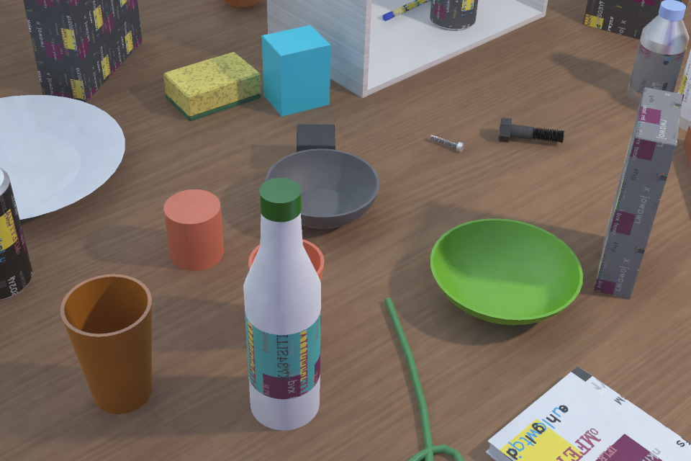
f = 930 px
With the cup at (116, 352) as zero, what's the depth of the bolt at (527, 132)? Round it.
It's 38 centimeters deeper.
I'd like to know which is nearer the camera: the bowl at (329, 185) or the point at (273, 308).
That would be the point at (273, 308).
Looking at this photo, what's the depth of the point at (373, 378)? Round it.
Somewhere near 84 centimeters.
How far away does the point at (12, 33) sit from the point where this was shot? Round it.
Estimated at 131 centimeters.
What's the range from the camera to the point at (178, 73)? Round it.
Its depth is about 117 centimeters.
